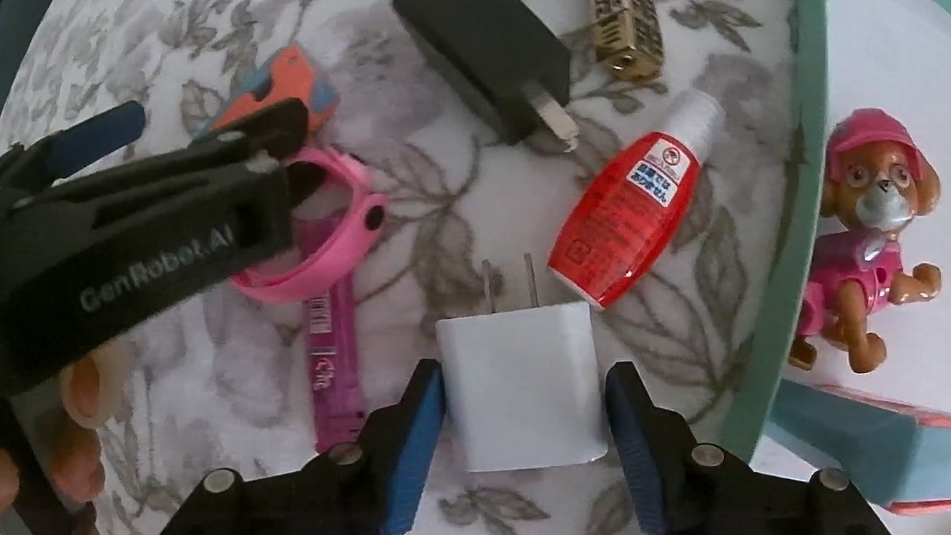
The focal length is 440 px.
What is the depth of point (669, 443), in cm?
7.9
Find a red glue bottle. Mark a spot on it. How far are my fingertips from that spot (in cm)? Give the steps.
Where the fingertips would meet: at (525, 375), depth ≈ 12.9 cm
Red glue bottle: at (635, 204), depth ≈ 11.8 cm
Forward = object depth − fingertip depth = 11.8 − 12.9 = -1.1 cm
Right of the fingertips ≈ 3.0 cm
Down from the fingertips ≈ -5.0 cm
Distance = √(forward² + right² + down²) = √((-1.1)² + 3.0² + (-5.0)²) = 5.9 cm
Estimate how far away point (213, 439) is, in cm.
14.1
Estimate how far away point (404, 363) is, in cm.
13.8
